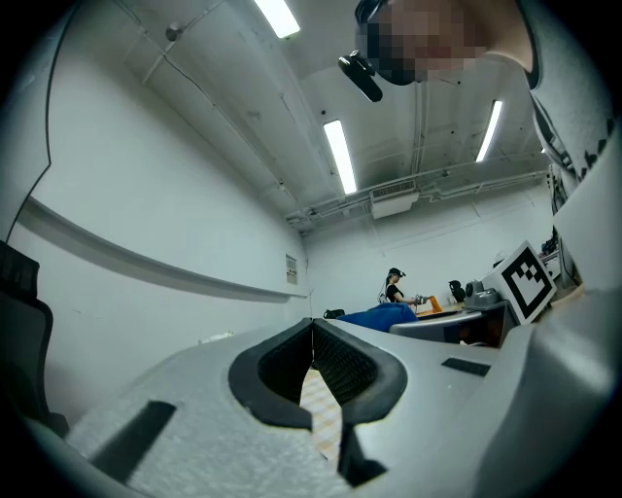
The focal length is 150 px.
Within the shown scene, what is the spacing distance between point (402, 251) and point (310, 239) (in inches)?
77.13

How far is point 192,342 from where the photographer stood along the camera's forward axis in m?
0.915

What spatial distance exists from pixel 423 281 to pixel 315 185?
258.8 cm

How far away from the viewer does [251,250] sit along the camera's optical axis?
5.789ft

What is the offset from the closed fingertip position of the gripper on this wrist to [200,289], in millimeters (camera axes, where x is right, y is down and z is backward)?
(-1035, 360, -1060)

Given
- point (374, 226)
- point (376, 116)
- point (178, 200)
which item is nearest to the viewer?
point (178, 200)

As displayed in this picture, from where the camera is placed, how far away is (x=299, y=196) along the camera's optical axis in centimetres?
265.3

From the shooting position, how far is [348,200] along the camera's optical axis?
2748 millimetres

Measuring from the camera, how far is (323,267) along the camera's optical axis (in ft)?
9.873

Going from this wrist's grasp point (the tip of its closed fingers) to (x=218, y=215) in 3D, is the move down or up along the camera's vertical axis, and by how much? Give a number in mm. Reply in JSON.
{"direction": "up", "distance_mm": 377}

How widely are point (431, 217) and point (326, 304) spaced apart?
2810mm

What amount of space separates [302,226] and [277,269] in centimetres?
129.5

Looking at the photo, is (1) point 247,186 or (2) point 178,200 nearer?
(2) point 178,200

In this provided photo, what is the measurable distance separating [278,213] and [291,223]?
1.246 feet

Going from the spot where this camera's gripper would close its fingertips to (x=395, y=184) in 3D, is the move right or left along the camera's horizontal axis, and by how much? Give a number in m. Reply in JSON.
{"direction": "right", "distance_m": 1.461}

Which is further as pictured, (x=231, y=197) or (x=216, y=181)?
(x=231, y=197)

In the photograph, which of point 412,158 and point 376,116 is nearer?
point 376,116

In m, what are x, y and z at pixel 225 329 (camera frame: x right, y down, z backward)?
(-0.854, 0.858, -1.264)

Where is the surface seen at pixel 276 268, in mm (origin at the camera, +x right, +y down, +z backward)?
(-497, 352, -2167)

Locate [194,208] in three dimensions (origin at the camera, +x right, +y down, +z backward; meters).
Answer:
(-1.070, -0.347, -1.144)

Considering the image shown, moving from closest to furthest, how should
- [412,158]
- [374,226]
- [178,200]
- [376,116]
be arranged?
[178,200] < [376,116] < [412,158] < [374,226]

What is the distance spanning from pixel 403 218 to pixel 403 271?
1116mm

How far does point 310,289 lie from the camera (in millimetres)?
2951

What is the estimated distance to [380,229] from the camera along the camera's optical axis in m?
2.824

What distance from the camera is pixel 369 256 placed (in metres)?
2.735

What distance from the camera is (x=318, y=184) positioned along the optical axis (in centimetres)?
243.3

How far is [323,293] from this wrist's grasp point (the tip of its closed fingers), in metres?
2.869
